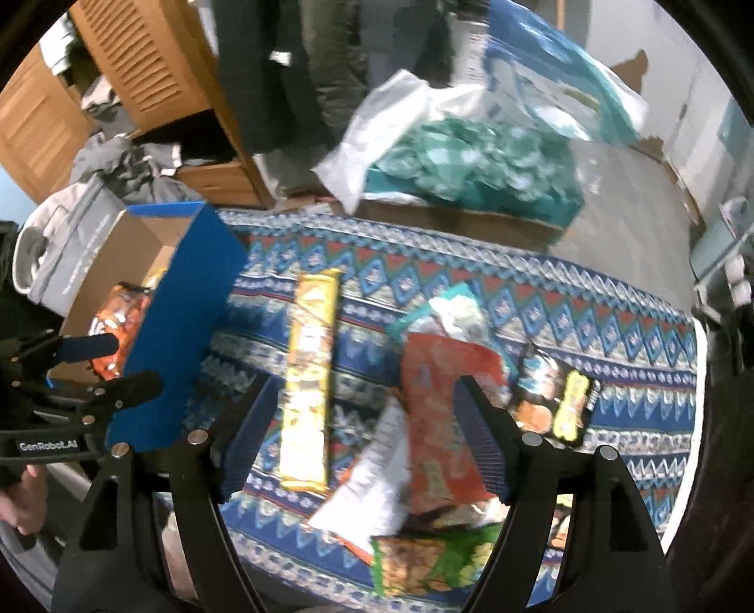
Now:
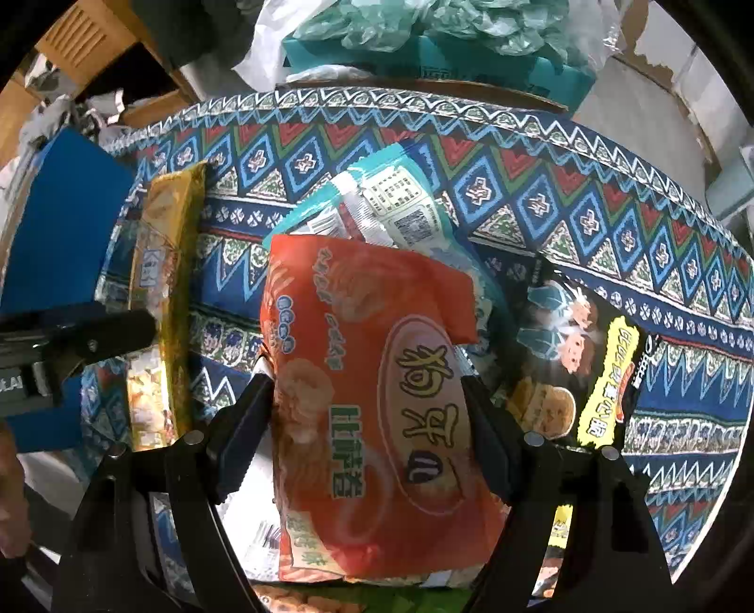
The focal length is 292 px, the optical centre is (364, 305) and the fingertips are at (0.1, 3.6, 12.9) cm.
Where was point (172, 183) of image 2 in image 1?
[322, 284]
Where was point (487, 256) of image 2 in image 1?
[505, 343]
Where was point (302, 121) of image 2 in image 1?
[404, 255]
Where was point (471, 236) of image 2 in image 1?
[497, 333]
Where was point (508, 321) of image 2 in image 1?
[516, 376]
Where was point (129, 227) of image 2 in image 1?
[266, 302]
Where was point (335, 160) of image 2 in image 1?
[424, 284]
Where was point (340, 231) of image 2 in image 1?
[436, 331]
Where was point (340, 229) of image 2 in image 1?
[436, 330]
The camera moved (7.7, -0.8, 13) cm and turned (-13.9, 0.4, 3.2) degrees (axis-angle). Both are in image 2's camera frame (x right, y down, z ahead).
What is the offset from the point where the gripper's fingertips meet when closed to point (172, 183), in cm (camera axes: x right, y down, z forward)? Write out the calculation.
Match in image 1: (322, 284)
Lens distortion: too large to triangulate
Depth ≈ 14.9 cm
Right of the camera ≈ -12.7 cm
Down from the camera ≈ -8.0 cm
From the fingertips = (right, down, depth) - fingertips = (-12.7, -8.0, 14.9) - (0.1, 3.6, 12.9) = (-12.8, -11.6, 2.0) cm
Would closing now pinch that exact spot? no
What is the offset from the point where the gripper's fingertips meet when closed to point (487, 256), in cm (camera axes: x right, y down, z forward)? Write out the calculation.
Match in image 1: (505, 343)
Lens distortion: too large to triangulate
Depth ≈ 14.6 cm
Right of the camera ≈ 6.6 cm
Down from the camera ≈ -2.6 cm
From the fingertips = (right, down, depth) - fingertips = (6.6, -2.6, 14.6) - (0.1, 3.6, 12.9) = (6.5, -6.2, 1.7) cm
Would closing now pinch that exact spot? no
